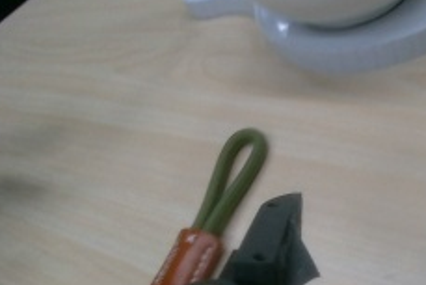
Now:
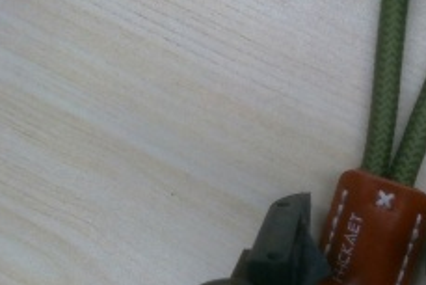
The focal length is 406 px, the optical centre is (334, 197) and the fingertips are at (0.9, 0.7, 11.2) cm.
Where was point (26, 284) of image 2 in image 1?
out of view
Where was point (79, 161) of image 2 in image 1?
[56, 257]
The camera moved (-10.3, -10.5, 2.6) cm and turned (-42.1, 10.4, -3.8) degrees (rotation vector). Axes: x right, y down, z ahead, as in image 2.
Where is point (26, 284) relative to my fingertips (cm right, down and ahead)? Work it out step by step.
In image 1: out of view, so can't triangulate
Depth by eye ≈ 12.8 cm
Right of the camera = (x − centre x) × depth ÷ focal length = (26 − 334) × 12.8 ÷ 406 = -9.7 cm
Down from the camera = (y − centre y) × depth ÷ focal length = (284 − 197) × 12.8 ÷ 406 = 2.7 cm
Offset = (right, down, depth) − fingertips = (-9.7, 2.7, 12.8) − (0.9, 0.7, 11.2) = (-10.6, 2.0, 1.6) cm
Between the fingers? no
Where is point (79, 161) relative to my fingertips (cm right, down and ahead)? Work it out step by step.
In image 1: (56, 257)
Lens distortion: small
Corrected for the turn = (56, 257) rotated by (42.1, -10.4, 3.8) degrees = (-151, -130)
Disparity in y = -130 − 161 = -291 px
Pixels from centre = -130 − 197 = -327 px
Depth = (focal length × move down − pixels from centre × move ahead) ÷ disparity = (406 × (-10.5) − (-327) × 2.6) ÷ (-291) = (-4263 − (-850.2)) ÷ (-291) = -3412.8 ÷ (-291) = 11.7 cm
Right of the camera = (x − centre x) × depth ÷ focal length = (79 − 334) × 11.7 ÷ 406 = -7.3 cm
Down from the camera = (y − centre y) × depth ÷ focal length = (161 − 197) × 11.7 ÷ 406 = -1.0 cm
Offset = (right, down, depth) − fingertips = (-7.3, -1.0, 11.7) − (0.9, 0.7, 11.2) = (-8.2, -1.7, 0.5) cm
Between the fingers? no
